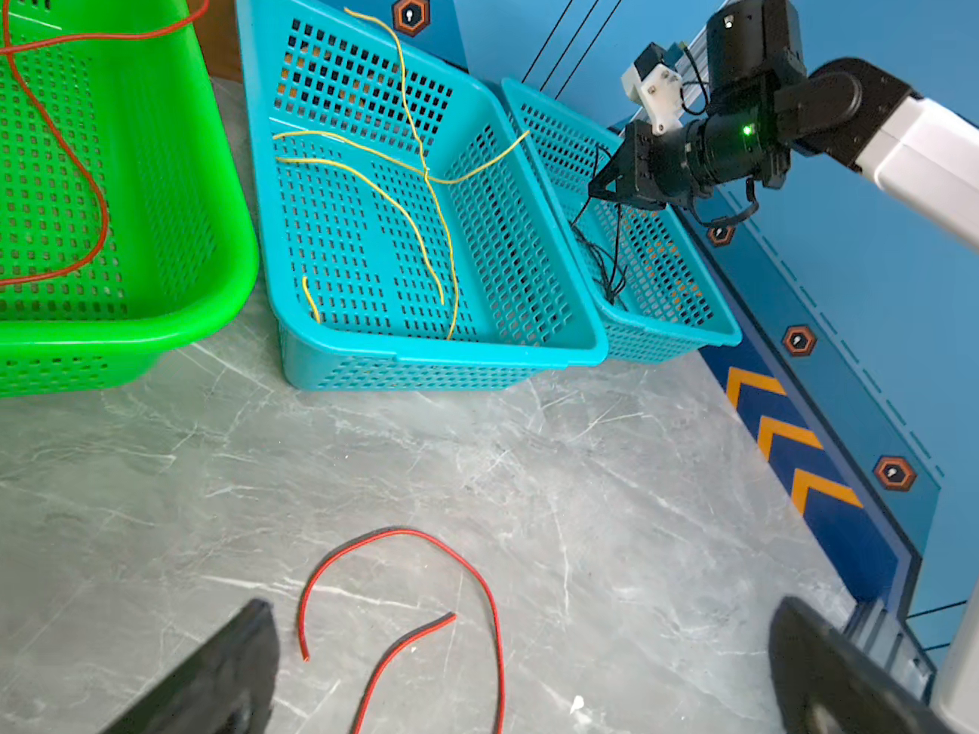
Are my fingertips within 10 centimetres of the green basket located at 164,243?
no
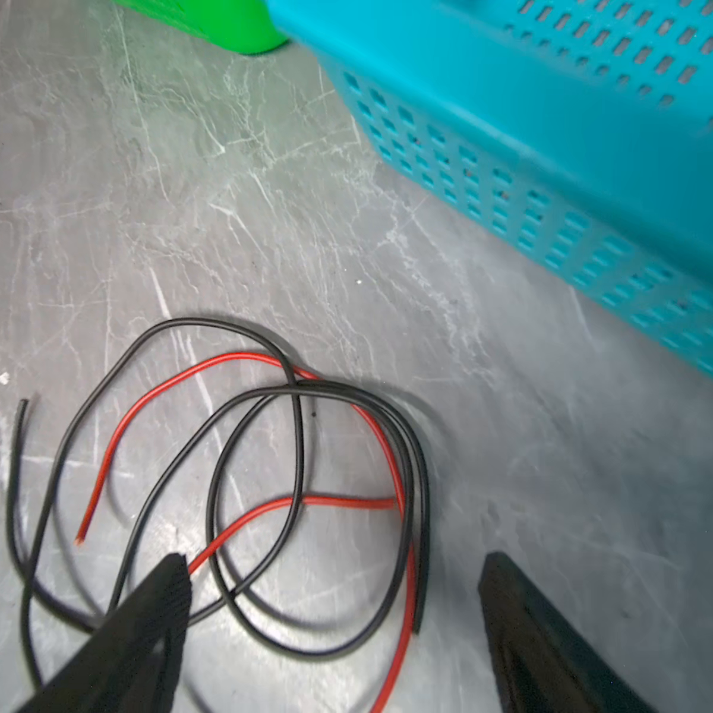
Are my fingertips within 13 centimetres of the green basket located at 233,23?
no
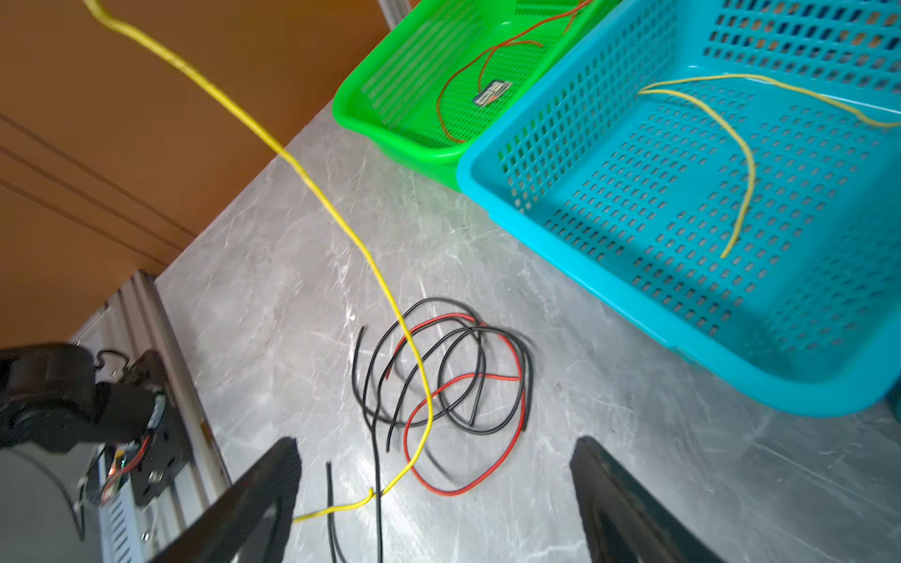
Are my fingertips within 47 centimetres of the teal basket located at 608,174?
yes
